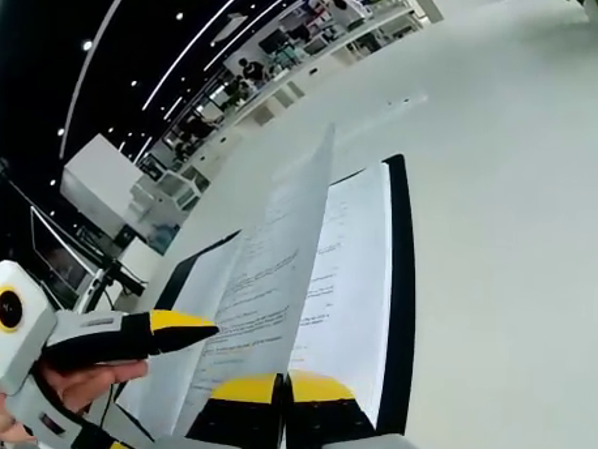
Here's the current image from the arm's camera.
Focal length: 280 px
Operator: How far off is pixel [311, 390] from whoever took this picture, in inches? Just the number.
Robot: 3.4
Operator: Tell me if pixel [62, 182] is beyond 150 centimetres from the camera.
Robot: Yep.
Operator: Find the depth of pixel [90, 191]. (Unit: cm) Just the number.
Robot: 349.5
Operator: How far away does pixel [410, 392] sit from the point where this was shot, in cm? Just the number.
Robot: 11.4
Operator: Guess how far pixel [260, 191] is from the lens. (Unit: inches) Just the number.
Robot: 19.5
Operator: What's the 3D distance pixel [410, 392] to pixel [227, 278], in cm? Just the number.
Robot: 25.7
